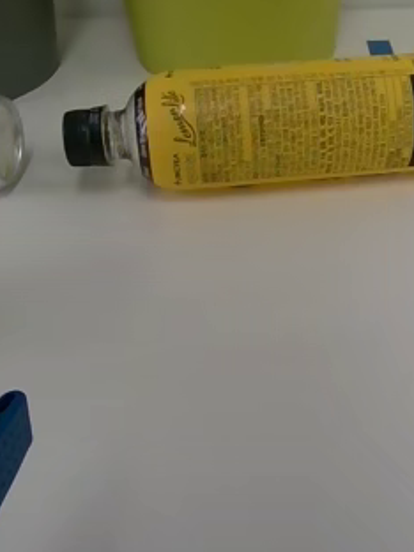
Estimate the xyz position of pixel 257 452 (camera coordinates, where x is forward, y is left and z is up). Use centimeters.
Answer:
(24.8, -1.8, -6.1)

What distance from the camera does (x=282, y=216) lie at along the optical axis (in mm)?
357

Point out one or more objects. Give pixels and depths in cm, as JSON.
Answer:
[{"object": "yellow black-capped bottle", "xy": [273, 119], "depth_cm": 33.7}]

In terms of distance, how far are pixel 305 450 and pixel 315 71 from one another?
192 mm

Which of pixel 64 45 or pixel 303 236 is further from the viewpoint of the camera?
pixel 64 45

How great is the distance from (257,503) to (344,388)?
0.058 meters

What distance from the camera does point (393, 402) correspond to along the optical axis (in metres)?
0.258

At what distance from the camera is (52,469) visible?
0.822ft

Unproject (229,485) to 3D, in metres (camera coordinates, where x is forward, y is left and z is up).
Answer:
(0.239, -0.008, -0.069)

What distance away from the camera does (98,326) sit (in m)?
0.304

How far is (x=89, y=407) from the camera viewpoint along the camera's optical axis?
270 millimetres

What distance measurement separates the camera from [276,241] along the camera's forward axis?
1.118 feet

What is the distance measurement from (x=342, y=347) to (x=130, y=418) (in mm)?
87

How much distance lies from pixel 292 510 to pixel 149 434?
59 millimetres

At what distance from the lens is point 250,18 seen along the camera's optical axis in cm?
45.7

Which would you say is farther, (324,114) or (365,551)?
(324,114)

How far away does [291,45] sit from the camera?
0.479m

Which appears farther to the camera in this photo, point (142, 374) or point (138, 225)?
point (138, 225)
